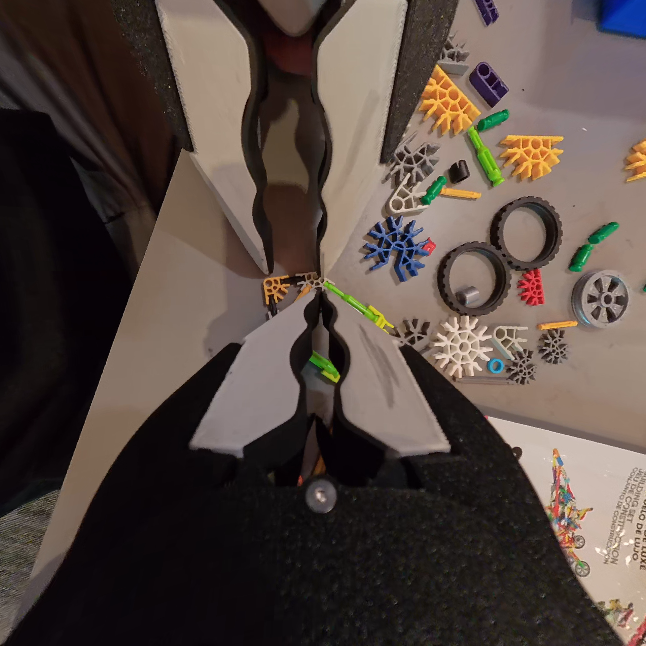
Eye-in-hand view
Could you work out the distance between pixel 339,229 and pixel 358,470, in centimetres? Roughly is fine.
9 centimetres
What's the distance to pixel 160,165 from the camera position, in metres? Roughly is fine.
0.26 metres
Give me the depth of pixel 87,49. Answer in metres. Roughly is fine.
0.22 metres
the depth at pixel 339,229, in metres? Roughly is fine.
0.12 metres
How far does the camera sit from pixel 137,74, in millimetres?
233 millimetres
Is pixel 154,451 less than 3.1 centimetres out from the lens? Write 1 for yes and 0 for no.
0
